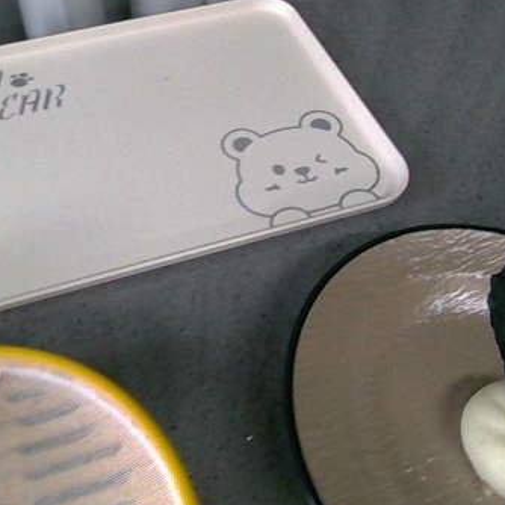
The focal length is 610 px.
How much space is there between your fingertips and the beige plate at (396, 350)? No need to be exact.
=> 28 cm
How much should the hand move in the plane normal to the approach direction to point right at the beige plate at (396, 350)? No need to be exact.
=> right: 11 cm / down: 19 cm
